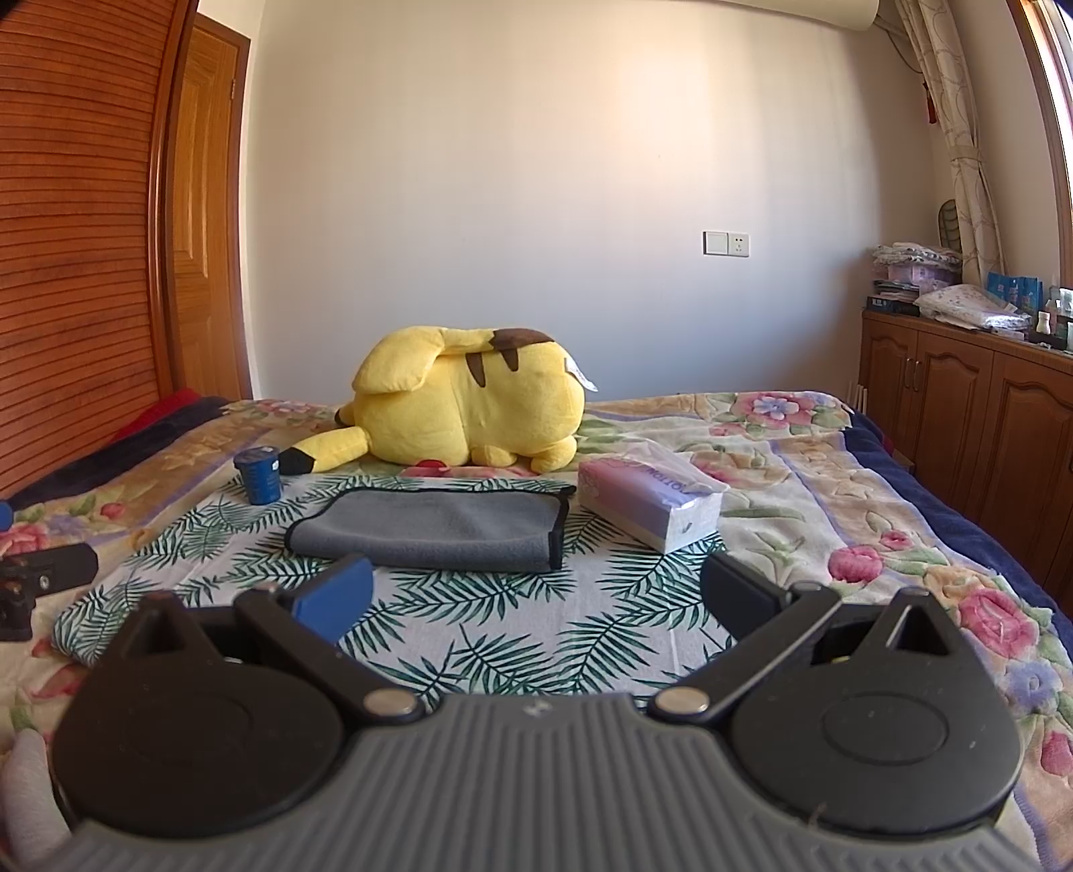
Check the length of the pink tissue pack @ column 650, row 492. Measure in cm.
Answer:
Estimated 16.3 cm.
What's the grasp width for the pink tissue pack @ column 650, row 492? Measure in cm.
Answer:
My estimate is 9.9 cm.
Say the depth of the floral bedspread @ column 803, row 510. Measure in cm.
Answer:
The floral bedspread @ column 803, row 510 sits about 57.9 cm away.
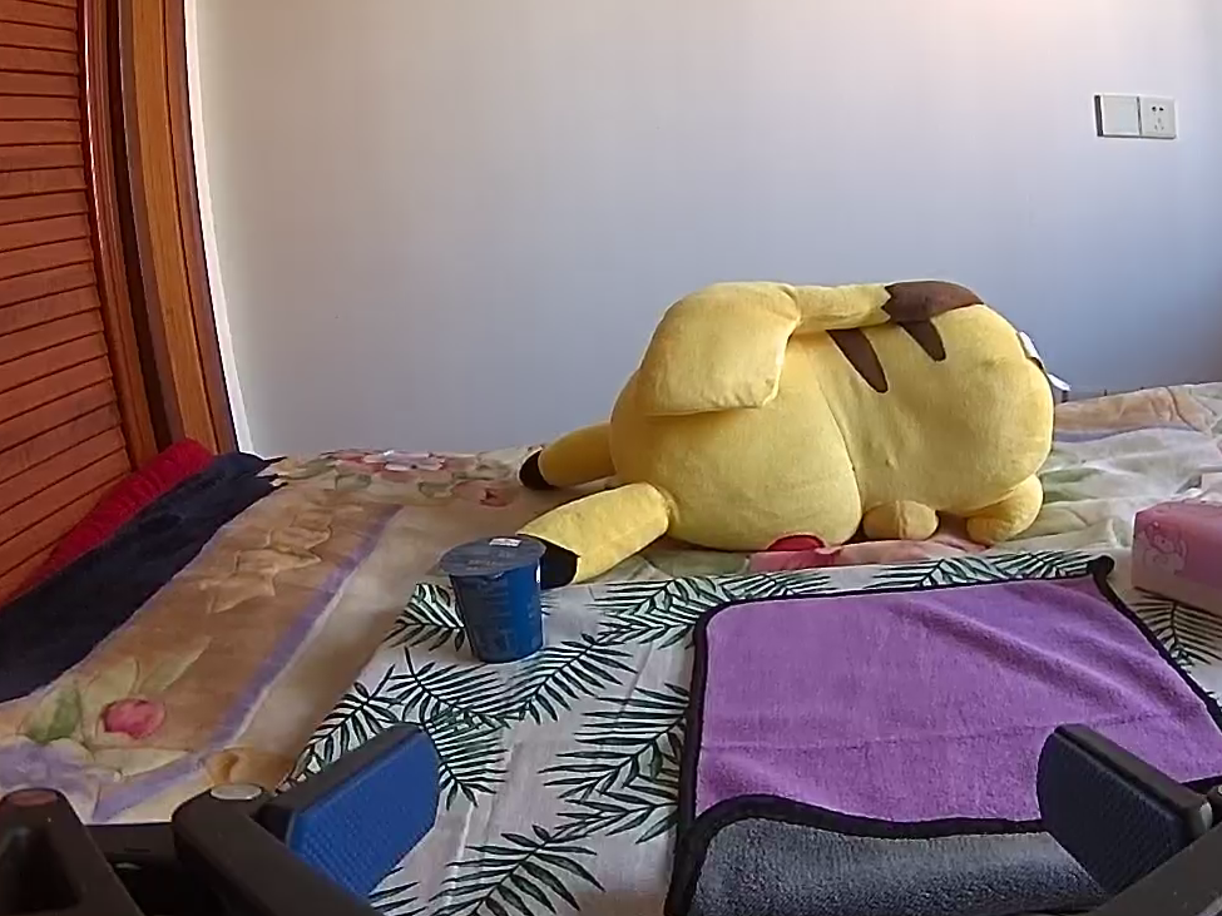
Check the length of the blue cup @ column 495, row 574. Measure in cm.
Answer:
Estimated 7.7 cm.
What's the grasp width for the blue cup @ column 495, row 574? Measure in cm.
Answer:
My estimate is 5.2 cm.
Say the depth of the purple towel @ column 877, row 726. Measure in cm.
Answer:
The purple towel @ column 877, row 726 sits about 46.6 cm away.
